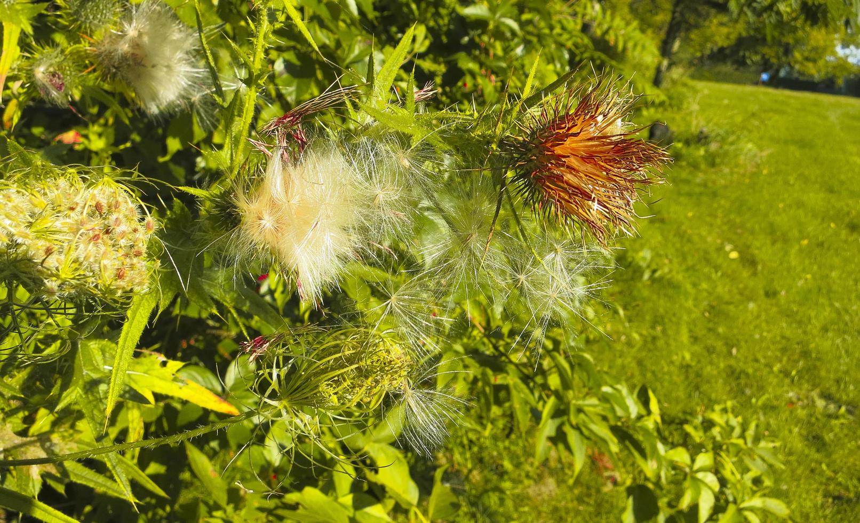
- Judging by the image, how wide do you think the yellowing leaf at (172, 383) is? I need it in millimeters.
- 11 millimetres
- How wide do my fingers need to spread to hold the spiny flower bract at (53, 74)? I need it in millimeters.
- Approximately 18 millimetres.
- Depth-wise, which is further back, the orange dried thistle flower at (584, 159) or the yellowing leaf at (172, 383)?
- The yellowing leaf, I'd say.
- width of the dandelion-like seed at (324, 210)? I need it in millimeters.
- About 34 millimetres, judging by the image.
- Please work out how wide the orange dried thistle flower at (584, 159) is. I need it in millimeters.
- The orange dried thistle flower at (584, 159): about 38 millimetres.
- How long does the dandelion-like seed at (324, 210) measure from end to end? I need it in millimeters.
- My estimate is 50 millimetres.
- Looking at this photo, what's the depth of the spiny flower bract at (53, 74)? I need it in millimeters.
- Close to 237 millimetres.
